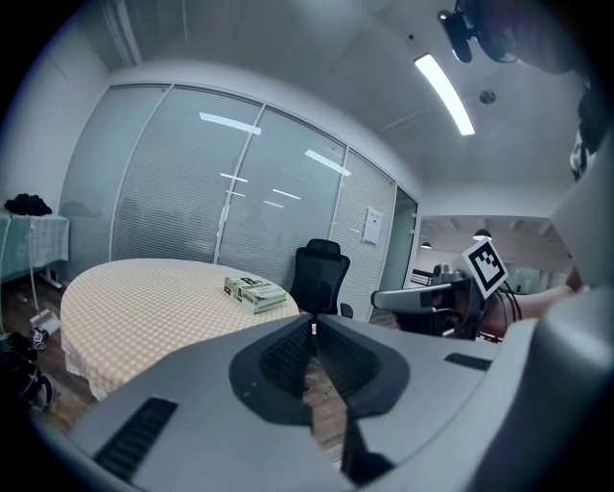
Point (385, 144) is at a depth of 195.9 cm.
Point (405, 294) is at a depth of 15.6 cm.
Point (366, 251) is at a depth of 193.1 cm.
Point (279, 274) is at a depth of 142.7 cm.
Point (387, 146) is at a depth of 198.1 cm.
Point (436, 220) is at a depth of 246.5 cm.
